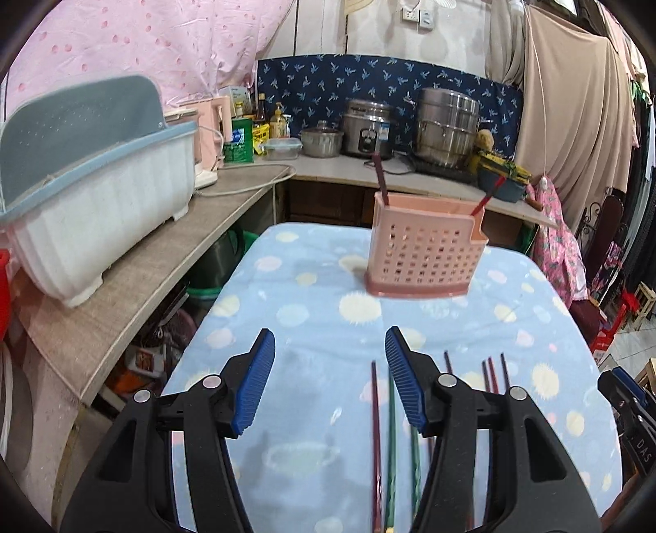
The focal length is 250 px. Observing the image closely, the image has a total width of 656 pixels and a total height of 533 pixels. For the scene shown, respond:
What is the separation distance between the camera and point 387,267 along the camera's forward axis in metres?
0.36

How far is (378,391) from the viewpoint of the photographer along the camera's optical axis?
0.26m

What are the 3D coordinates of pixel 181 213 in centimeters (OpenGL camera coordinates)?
(-29.8, 10.6, -43.9)

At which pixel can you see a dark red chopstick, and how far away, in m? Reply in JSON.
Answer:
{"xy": [374, 414], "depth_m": 0.232}

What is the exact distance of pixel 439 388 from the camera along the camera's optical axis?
0.229ft

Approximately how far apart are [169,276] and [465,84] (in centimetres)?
145.3

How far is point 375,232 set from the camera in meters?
0.35

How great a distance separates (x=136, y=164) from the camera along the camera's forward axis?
266 millimetres

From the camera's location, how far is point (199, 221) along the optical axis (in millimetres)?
429

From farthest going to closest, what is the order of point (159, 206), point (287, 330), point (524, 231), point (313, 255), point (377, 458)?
1. point (524, 231)
2. point (313, 255)
3. point (159, 206)
4. point (287, 330)
5. point (377, 458)

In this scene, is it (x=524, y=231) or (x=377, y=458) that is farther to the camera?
(x=524, y=231)

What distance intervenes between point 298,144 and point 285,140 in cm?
9.7

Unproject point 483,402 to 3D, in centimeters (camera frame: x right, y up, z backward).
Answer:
(5.2, -4.6, -6.4)

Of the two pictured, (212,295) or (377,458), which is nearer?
(377,458)

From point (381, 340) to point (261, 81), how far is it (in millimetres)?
1410

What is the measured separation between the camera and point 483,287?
0.41m

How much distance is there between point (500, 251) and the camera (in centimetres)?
52.3

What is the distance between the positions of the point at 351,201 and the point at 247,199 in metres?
0.49
